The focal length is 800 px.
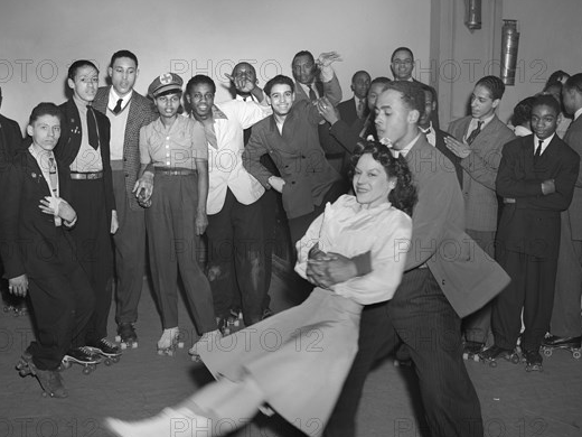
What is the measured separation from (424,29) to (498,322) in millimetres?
4162

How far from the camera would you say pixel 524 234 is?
4.72 meters

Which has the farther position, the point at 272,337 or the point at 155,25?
the point at 155,25

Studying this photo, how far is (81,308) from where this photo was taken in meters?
4.38

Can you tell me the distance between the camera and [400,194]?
320 centimetres

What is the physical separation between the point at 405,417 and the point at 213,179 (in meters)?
2.04

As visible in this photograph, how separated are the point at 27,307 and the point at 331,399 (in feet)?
11.8

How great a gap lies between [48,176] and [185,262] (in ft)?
3.40

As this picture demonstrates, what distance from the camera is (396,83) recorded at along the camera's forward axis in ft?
10.9

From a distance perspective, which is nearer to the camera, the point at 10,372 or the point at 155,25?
the point at 10,372

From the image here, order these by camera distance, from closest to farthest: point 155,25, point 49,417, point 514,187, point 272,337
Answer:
point 272,337
point 49,417
point 514,187
point 155,25

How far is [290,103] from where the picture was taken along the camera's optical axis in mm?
4975

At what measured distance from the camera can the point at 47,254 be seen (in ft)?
13.8

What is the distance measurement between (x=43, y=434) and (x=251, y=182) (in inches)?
83.5

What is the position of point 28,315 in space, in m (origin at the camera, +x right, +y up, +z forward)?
(-1.92, -0.71, 5.82)

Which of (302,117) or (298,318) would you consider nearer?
(298,318)

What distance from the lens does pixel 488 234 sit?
491 cm

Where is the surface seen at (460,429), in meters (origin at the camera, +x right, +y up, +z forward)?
(0.63, -0.78, 2.97)

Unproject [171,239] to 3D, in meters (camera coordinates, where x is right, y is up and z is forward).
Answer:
(-0.74, -0.13, 4.92)

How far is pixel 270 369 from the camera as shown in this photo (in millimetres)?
2893

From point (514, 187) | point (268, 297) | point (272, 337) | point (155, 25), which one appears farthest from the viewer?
point (155, 25)

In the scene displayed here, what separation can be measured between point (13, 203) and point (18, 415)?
107 cm

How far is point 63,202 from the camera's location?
14.0 feet
